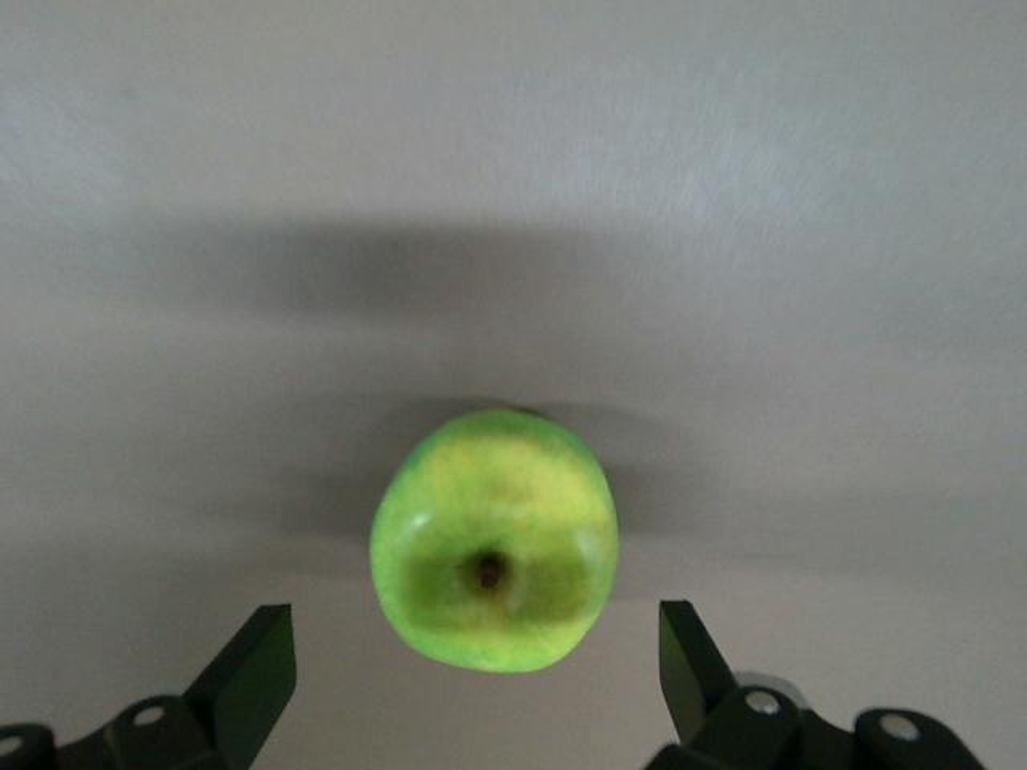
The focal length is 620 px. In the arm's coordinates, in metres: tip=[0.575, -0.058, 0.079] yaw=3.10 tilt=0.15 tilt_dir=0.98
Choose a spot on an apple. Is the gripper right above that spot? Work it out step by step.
Apple: pixel (493, 530)
Spot straight below the gripper: (484, 578)
Gap right in the picture ≈ 0.002 m
Gap up in the picture ≈ 0.014 m
Picture right, in the arm's axes = (cos(yaw), sin(yaw)) = (cos(3.10), sin(3.10)) = (-0.999, 0.042)
Picture up, in the arm's axes = (-sin(yaw), cos(yaw)) = (-0.042, -0.999)
Move = gap right * picture right + gap up * picture up = 0.002 * (-0.999, 0.042) + 0.014 * (-0.042, -0.999) = (-0.003, -0.014) m
Goal = tip + move = (0.575, -0.058) + (-0.003, -0.014) = (0.572, -0.072) m
Distance to move = sqrt((-0.003)^2 + (-0.014)^2) = 0.014 m
Lined up (within 0.02 m)? 0.014 < 0.02, so yes
